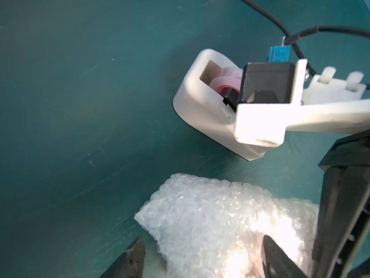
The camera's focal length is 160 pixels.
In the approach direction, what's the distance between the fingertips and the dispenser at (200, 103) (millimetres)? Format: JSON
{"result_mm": 74}

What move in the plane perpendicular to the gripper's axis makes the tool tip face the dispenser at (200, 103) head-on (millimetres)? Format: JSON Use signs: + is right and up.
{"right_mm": -4, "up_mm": 55}

